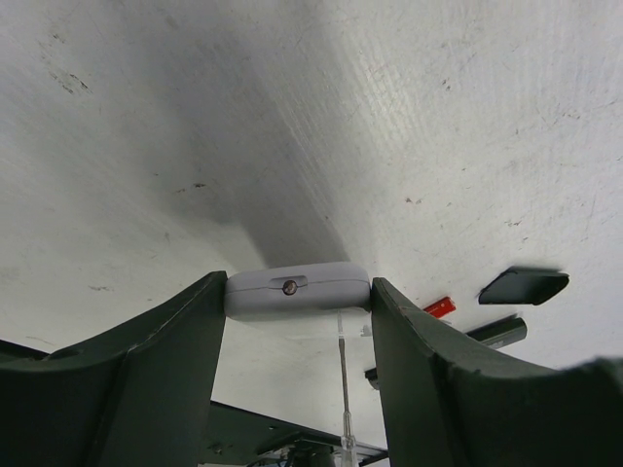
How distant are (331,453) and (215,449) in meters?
0.19

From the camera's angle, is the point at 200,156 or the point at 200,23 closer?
the point at 200,23

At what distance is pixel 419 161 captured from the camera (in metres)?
0.17

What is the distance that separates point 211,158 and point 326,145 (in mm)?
44

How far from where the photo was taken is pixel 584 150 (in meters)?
0.19

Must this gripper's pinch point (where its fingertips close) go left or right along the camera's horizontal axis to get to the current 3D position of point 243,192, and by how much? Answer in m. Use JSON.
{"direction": "left", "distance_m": 0.022}

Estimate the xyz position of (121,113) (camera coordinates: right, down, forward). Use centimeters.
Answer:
(-5.9, -3.9, 11.9)

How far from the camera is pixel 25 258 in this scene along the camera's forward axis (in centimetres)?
15.6

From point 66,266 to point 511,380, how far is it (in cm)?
17.8

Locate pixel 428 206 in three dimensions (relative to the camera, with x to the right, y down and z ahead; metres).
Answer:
(0.060, -0.016, 0.193)

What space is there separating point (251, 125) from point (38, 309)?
14.3cm

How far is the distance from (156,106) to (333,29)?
60mm

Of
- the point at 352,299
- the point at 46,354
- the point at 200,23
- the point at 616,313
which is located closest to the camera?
the point at 200,23

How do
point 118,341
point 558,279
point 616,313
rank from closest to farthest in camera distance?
point 118,341, point 558,279, point 616,313

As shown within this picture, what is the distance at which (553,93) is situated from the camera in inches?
6.09

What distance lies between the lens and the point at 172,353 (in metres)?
0.09

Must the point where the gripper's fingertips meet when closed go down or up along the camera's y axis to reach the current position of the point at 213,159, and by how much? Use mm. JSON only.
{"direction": "up", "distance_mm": 46}

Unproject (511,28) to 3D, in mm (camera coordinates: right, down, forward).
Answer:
(68, -71, 128)

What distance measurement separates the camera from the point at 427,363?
0.07 m

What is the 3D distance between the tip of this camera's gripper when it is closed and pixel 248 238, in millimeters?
41

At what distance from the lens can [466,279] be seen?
26.6 centimetres

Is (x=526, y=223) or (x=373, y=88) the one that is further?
(x=526, y=223)

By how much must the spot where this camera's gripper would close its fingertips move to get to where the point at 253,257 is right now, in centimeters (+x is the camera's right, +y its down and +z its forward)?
(-2.3, -0.7, 4.2)

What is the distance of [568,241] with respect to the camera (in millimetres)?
258

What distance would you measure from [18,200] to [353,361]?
27.6 centimetres

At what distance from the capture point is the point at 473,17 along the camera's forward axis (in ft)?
0.40

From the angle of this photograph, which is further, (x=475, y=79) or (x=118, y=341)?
(x=475, y=79)
